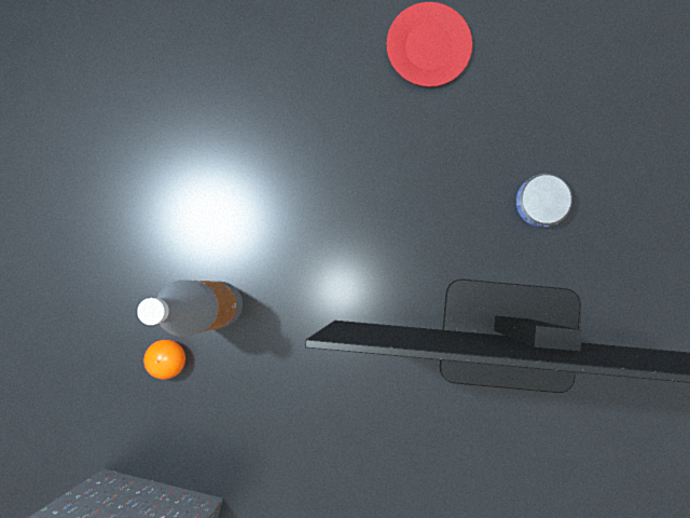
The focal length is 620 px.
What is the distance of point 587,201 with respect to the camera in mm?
1002

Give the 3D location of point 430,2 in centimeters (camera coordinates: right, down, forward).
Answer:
(14.2, -42.5, 101.9)

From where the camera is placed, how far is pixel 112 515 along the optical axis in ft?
2.870

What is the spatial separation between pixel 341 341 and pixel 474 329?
45.0cm

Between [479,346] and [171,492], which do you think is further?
[171,492]

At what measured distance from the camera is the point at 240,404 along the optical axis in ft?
3.356

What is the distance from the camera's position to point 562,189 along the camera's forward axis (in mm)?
971

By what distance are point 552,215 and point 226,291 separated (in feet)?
1.721

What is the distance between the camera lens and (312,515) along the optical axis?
39.66 inches

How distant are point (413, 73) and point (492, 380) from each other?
20.41 inches

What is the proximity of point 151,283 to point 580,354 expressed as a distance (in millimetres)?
687

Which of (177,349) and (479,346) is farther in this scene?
(177,349)

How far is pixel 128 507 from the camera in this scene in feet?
2.982

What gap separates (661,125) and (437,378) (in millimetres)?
561

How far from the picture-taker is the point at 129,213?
1049 mm

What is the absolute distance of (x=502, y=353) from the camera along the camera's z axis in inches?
24.46

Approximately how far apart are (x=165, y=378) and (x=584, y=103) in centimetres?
81.6

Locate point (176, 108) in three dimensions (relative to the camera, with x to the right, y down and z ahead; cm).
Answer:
(-28.1, -25.1, 105.2)

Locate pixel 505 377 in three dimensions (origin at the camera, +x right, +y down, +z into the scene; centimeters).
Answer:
(25.9, 19.1, 98.8)

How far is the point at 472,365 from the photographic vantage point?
0.992m
